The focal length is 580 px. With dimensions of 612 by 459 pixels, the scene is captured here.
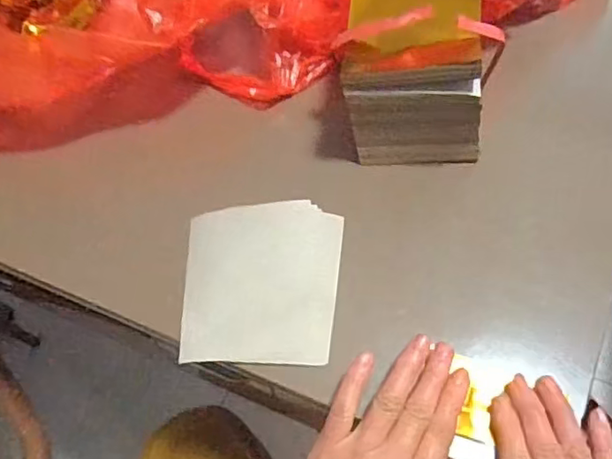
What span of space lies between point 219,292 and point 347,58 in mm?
180

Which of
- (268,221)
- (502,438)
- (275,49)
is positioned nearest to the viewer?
(502,438)

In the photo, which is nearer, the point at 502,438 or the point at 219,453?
the point at 502,438

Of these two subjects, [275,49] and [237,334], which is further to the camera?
[275,49]

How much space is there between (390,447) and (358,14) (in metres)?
0.284

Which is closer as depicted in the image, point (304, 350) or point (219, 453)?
point (304, 350)

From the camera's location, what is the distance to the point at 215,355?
1.236 ft

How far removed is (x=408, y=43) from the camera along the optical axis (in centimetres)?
38.7

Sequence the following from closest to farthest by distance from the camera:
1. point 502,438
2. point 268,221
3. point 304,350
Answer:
point 502,438
point 304,350
point 268,221

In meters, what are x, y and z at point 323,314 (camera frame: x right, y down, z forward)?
(0.012, 0.056, 0.381)

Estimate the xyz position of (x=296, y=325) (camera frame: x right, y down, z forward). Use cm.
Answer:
(-0.6, 6.3, 38.0)

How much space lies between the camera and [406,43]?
387 millimetres

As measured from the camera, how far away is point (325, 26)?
18.82 inches

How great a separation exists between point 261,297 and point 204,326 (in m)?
0.041

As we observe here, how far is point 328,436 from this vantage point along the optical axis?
0.328m

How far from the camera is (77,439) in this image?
3.796 ft

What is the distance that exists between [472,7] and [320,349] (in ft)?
0.830

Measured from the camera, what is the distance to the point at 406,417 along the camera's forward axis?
32.6 centimetres

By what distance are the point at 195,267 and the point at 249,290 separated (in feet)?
0.141

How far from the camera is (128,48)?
426 millimetres

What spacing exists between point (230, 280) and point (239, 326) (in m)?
0.033

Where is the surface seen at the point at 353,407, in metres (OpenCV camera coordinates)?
(0.028, 0.103, 0.329)

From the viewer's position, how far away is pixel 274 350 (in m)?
0.373
